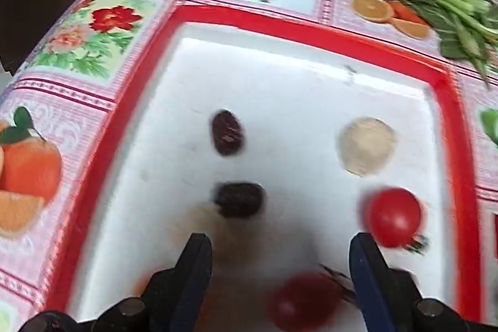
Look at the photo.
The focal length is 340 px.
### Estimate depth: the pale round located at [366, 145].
~0.183 m

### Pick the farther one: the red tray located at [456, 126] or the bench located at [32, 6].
the bench

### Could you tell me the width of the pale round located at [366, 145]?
~0.032 m

